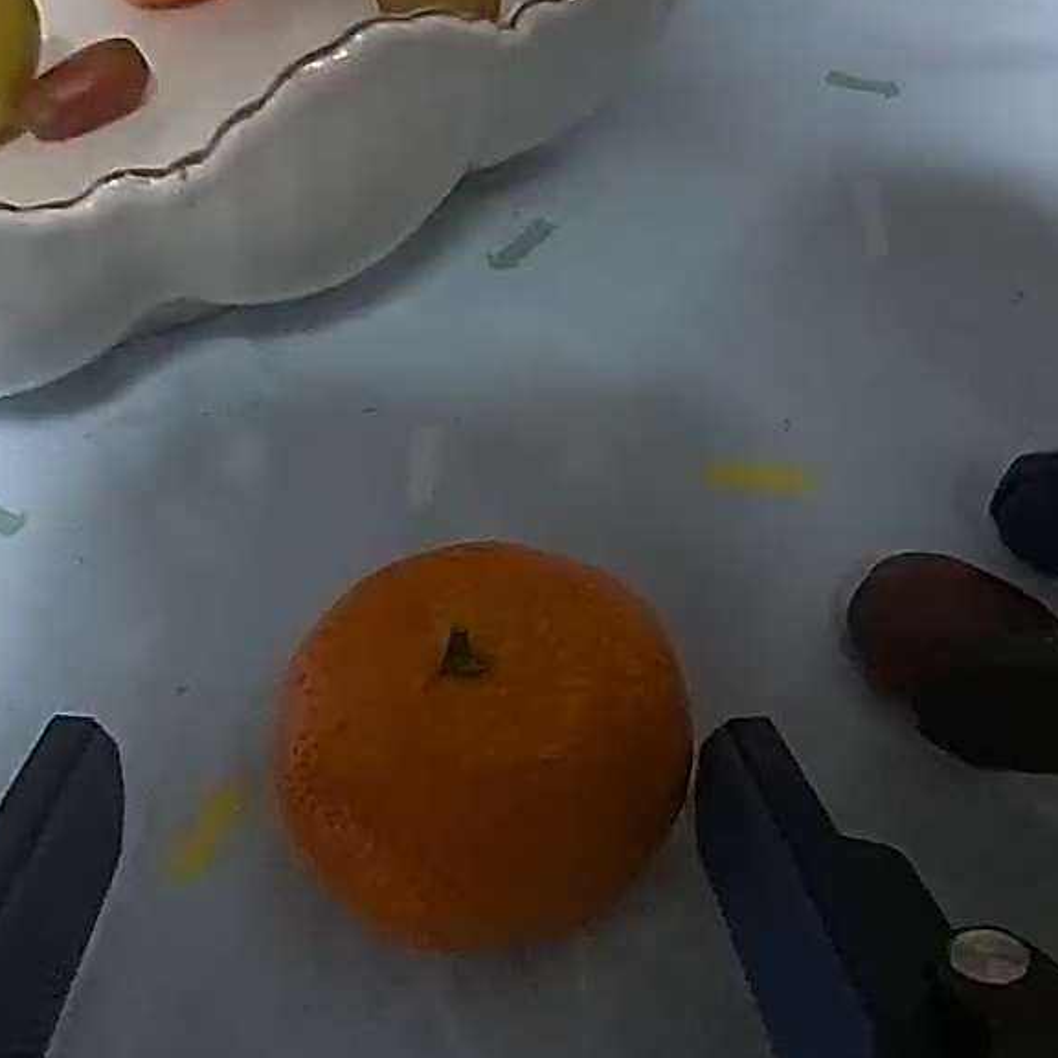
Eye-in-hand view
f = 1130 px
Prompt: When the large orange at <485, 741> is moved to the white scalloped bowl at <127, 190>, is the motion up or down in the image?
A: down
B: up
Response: B

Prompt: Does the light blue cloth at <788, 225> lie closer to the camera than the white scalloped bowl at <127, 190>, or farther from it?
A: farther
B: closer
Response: A

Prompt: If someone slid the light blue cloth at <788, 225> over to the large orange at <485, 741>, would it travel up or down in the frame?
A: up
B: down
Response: B

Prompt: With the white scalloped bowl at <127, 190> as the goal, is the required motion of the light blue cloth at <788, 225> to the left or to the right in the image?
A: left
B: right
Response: A

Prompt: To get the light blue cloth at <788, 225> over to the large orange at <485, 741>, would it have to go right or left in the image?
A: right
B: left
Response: B

